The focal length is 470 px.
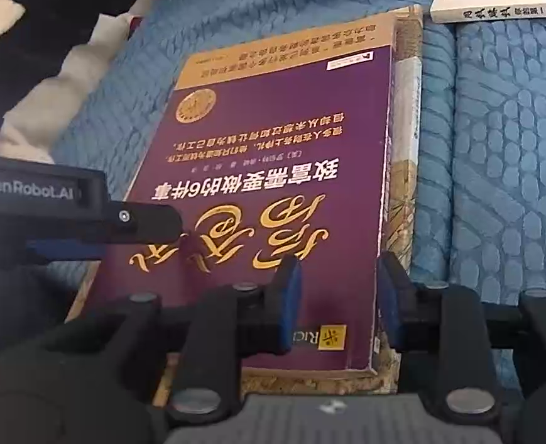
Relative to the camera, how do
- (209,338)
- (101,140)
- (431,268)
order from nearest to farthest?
(209,338)
(431,268)
(101,140)

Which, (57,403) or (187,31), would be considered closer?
(57,403)

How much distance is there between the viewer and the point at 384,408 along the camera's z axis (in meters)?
0.059

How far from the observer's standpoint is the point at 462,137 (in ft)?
0.733

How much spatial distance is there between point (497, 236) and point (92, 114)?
0.398m

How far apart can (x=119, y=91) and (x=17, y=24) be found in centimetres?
14.4

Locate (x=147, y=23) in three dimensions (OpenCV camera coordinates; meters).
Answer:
(-0.156, -0.230, 0.506)

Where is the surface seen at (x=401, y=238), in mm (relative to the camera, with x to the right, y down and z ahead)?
(56, 8, 197)

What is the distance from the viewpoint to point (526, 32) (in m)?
0.239

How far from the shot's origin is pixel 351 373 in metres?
0.163

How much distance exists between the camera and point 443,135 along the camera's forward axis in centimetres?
23.0

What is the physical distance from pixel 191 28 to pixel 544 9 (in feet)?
1.079

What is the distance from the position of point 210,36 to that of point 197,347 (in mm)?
371

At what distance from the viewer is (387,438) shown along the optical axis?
0.053 meters

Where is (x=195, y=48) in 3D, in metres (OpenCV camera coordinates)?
(-0.075, -0.157, 0.403)

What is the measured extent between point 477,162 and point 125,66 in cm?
38.8

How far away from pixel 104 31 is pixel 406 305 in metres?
0.521

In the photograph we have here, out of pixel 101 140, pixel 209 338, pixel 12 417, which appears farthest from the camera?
pixel 101 140

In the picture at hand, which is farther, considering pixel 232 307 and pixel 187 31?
pixel 187 31

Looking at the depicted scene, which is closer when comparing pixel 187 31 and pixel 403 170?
pixel 403 170

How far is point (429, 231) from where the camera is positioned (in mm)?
205

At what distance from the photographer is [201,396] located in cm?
6.4

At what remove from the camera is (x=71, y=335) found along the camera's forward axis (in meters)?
0.080
